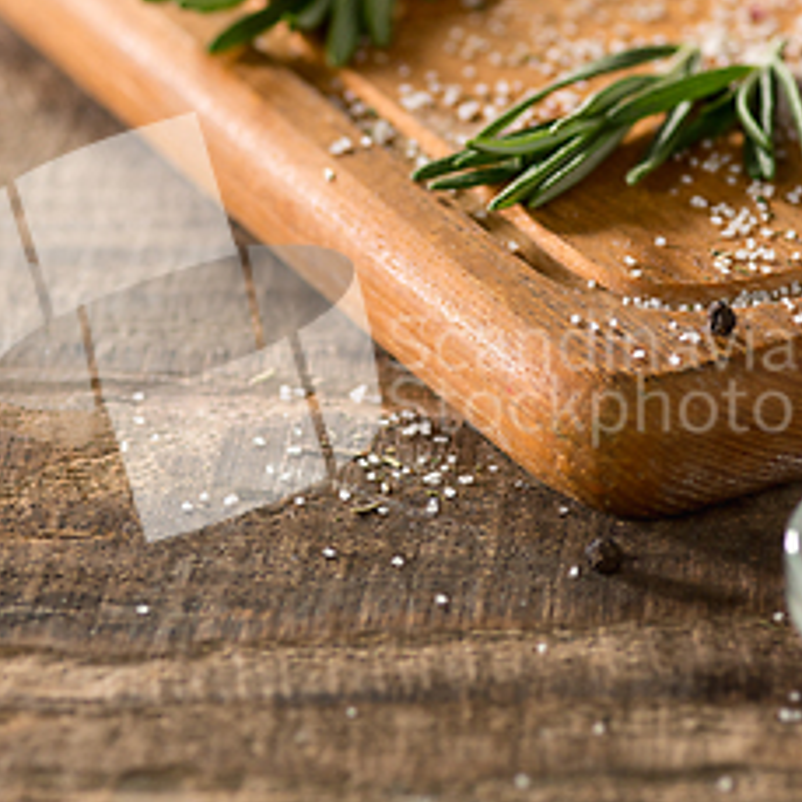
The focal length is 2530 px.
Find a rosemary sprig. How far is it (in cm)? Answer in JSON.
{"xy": [621, 113], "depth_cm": 38.3}
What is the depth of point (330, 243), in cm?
38.4
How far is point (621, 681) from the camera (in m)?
0.324
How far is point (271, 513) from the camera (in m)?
0.354
